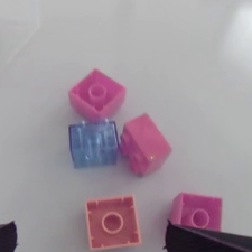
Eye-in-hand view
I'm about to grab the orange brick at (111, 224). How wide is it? 3.1 cm
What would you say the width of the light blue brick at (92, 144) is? 3.2 cm
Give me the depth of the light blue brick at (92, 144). 16.2 cm
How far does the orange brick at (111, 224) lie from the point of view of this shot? 15.6 cm
